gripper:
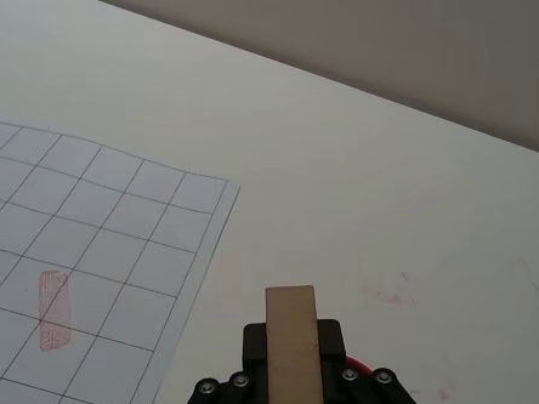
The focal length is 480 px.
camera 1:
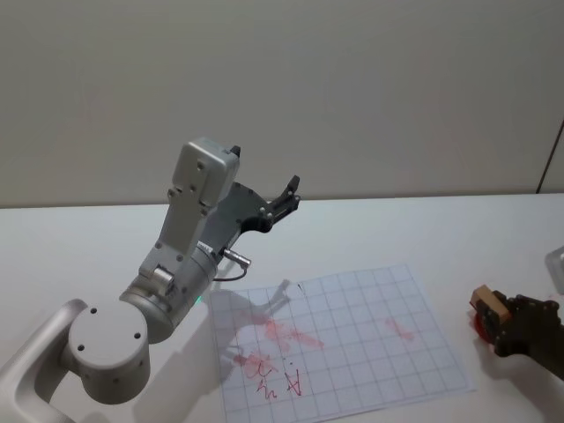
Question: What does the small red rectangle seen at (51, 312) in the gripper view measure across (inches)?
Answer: 0.6

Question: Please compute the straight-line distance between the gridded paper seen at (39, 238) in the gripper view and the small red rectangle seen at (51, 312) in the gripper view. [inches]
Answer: 1.7

